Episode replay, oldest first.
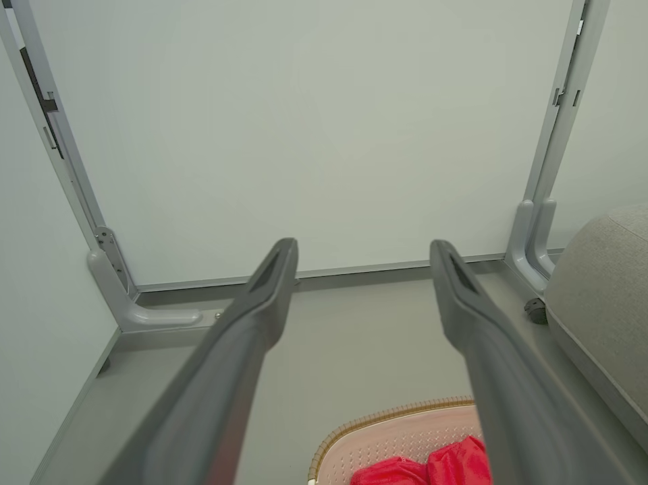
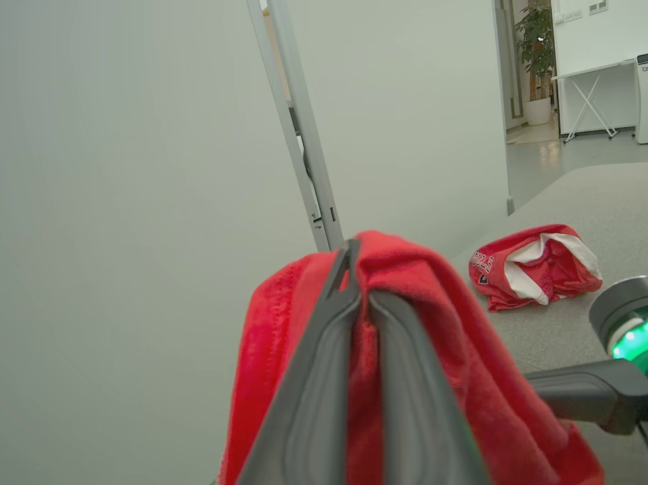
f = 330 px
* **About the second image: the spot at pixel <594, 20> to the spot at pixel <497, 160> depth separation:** 1501 mm
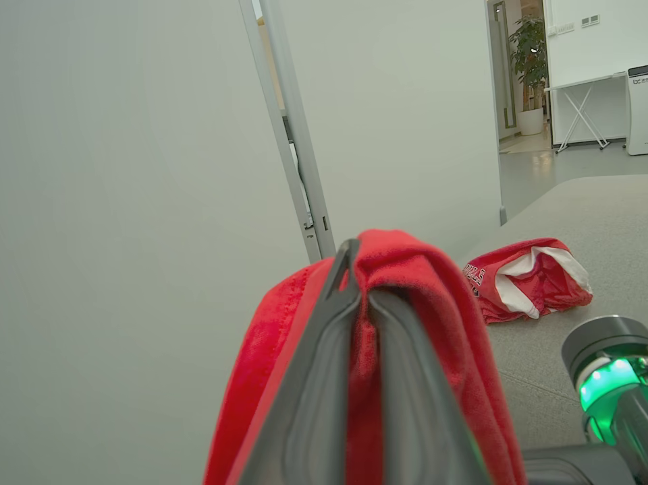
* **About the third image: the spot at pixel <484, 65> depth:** 1188 mm
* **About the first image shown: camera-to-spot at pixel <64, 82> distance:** 572 mm
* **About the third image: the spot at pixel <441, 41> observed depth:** 1008 mm
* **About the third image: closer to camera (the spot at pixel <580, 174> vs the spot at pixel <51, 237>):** The spot at pixel <51, 237>
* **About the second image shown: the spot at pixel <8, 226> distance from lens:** 464 mm
